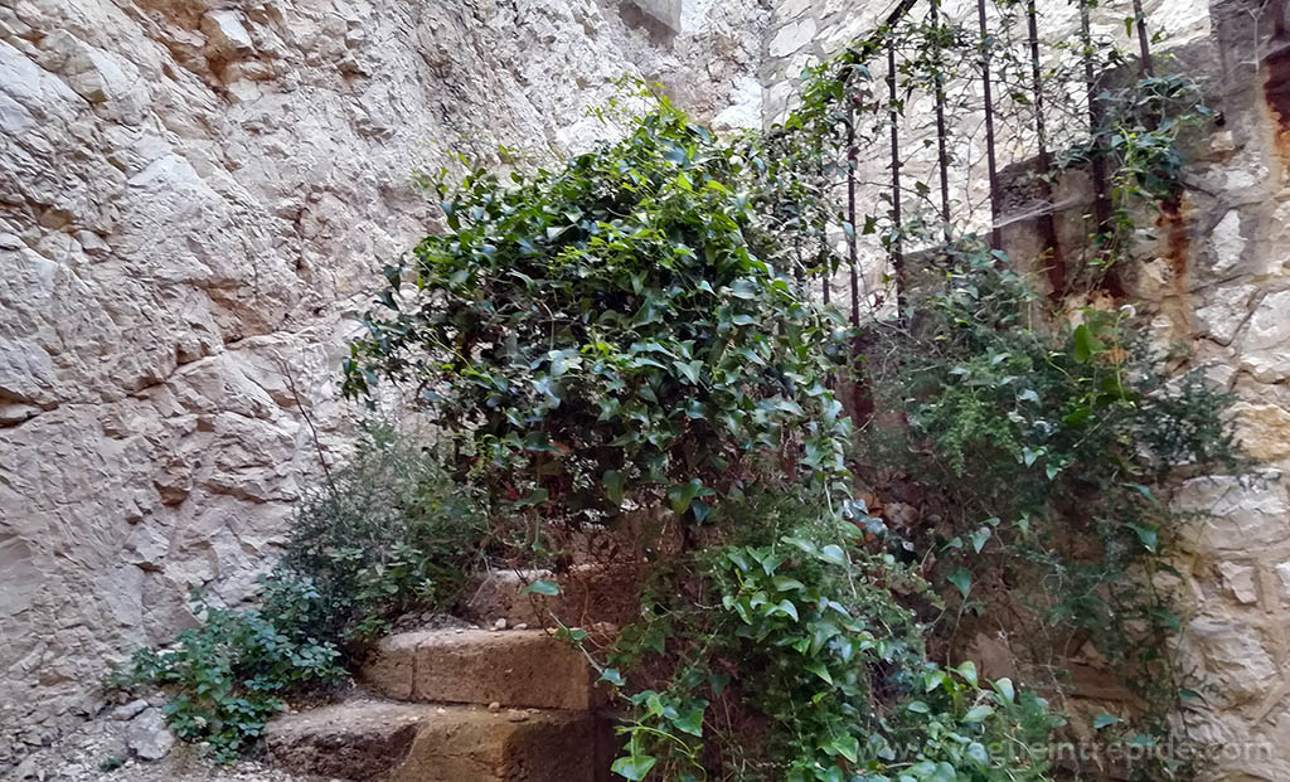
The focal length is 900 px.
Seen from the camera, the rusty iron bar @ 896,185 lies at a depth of 301 cm.
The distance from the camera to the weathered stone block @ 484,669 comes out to 265 cm.
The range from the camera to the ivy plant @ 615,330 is 212 cm.
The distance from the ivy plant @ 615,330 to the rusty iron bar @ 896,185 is 139 cm.
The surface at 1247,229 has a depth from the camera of 239 cm.
